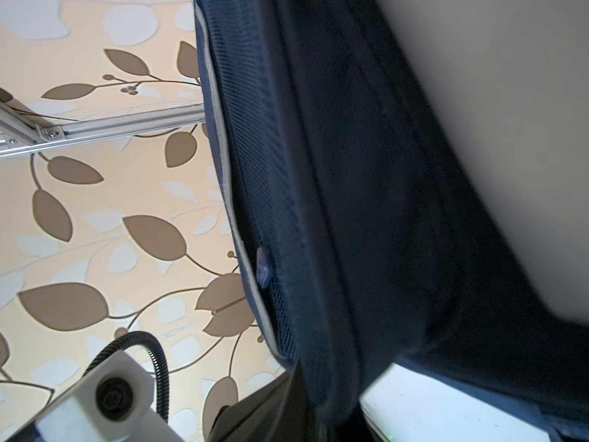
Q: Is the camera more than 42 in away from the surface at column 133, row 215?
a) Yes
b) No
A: b)
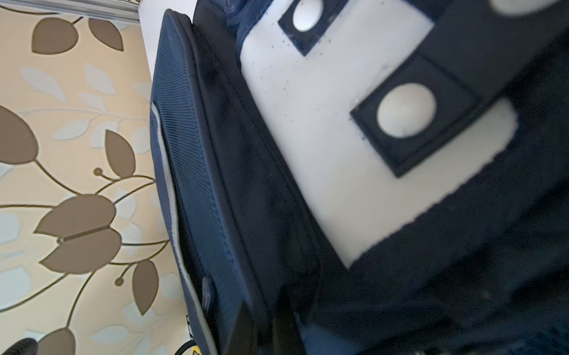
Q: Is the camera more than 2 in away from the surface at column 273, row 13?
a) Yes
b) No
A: a)
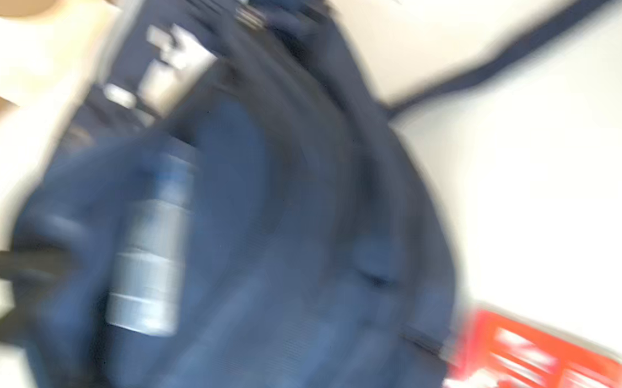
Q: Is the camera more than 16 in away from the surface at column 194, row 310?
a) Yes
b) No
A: b)
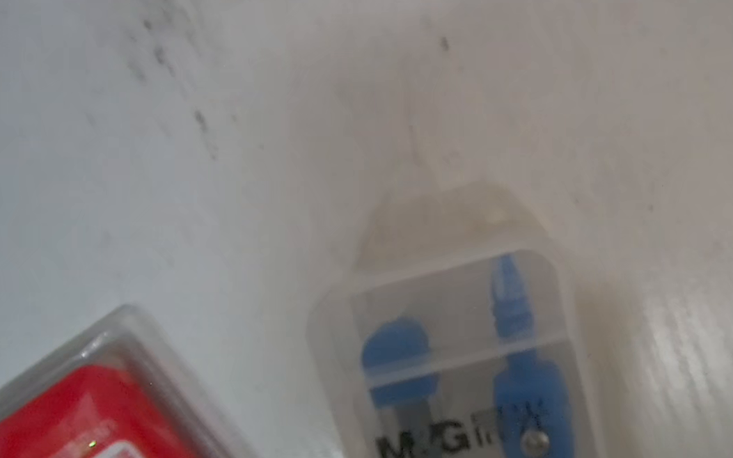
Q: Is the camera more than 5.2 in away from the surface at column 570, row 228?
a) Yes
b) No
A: b)
